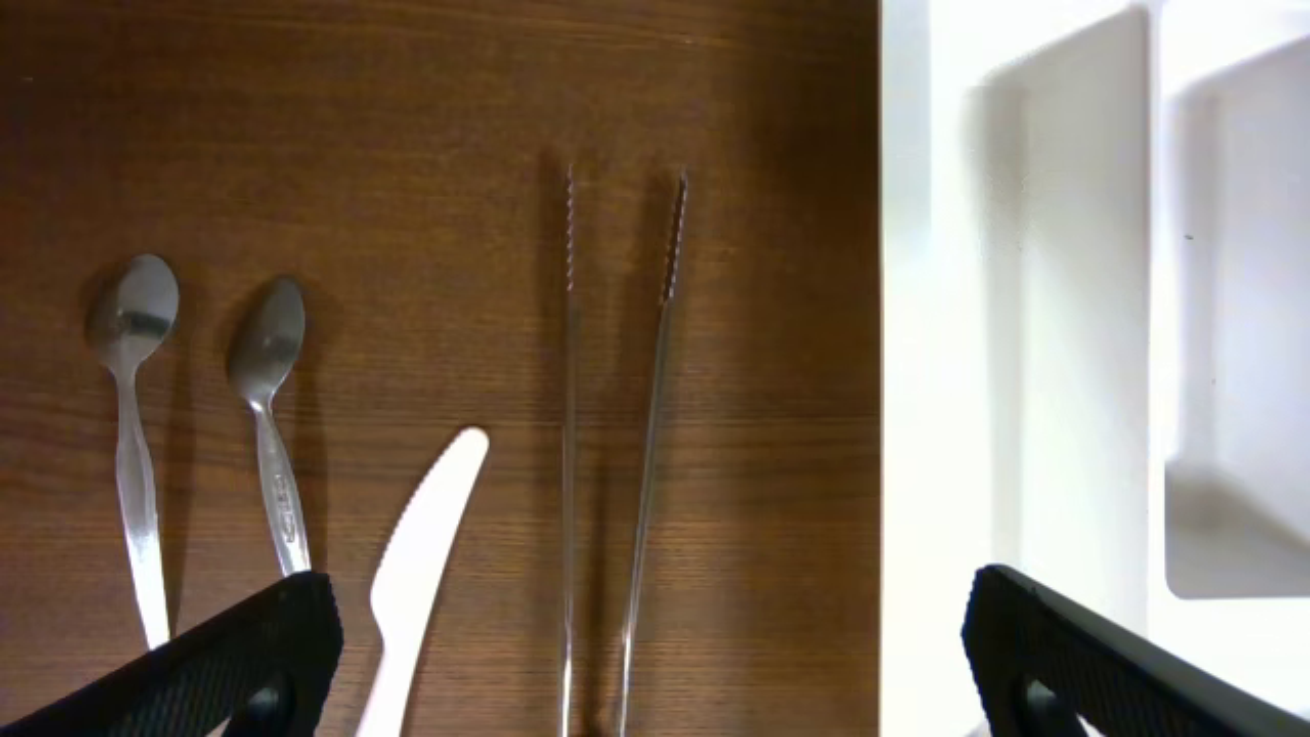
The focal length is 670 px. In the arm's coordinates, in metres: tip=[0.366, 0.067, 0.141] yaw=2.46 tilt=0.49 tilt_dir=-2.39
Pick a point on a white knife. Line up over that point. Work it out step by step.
White knife: at (406, 582)
Spot straight below the gripper: (623, 474)
Gap right in the image ~ -0.078 m
Gap up in the image ~ -0.039 m
Image right, in the arm's axes = (cos(yaw), sin(yaw)) = (cos(2.46), sin(2.46)) = (-0.777, 0.630)
Image up, in the arm's axes = (-sin(yaw), cos(yaw)) = (-0.630, -0.777)
Move = gap right * image right + gap up * image up = -0.078 * (-0.777, 0.630) + (-0.039) * (-0.630, -0.777) = (0.085, -0.019) m
New position = tip + move = (0.366, 0.067) + (0.085, -0.019) = (0.451, 0.048) m
Length of the move = sqrt(0.085**2 + (-0.019)**2) = 0.087 m
Lined up before the move (within 0.02 m)? 0.087 >= 0.02, so no
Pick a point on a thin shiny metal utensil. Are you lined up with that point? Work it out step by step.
Thin shiny metal utensil: at (680, 205)
Spot straight below the gripper: (623, 474)
Gap right in the image ~ 0.020 m
Gap up in the image ~ 0.100 m
Image right, in the arm's axes = (cos(yaw), sin(yaw)) = (cos(2.46), sin(2.46)) = (-0.777, 0.630)
Image up, in the arm's axes = (-sin(yaw), cos(yaw)) = (-0.630, -0.777)
Move = gap right * image right + gap up * image up = 0.020 * (-0.777, 0.630) + 0.100 * (-0.630, -0.777) = (-0.079, -0.065) m
New position = tip + move = (0.366, 0.067) + (-0.079, -0.065) = (0.287, 0.002) m
Length of the move = sqrt((-0.079)**2 + (-0.065)**2) = 0.102 m
Lined up (within 0.02 m)? 0.102 >= 0.02, so no
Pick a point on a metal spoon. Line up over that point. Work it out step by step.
Metal spoon: at (134, 310)
Spot straight below the gripper: (623, 474)
Gap right in the image ~ -0.172 m
Gap up in the image ~ 0.058 m
Image right, in the arm's axes = (cos(yaw), sin(yaw)) = (cos(2.46), sin(2.46)) = (-0.777, 0.630)
Image up, in the arm's axes = (-sin(yaw), cos(yaw)) = (-0.630, -0.777)
Move = gap right * image right + gap up * image up = -0.172 * (-0.777, 0.630) + 0.058 * (-0.630, -0.777) = (0.097, -0.153) m
New position = tip + move = (0.366, 0.067) + (0.097, -0.153) = (0.463, -0.086) m
Length of the move = sqrt(0.097**2 + (-0.153)**2) = 0.181 m
Lined up before the move (within 0.02 m)? 0.181 >= 0.02, so no
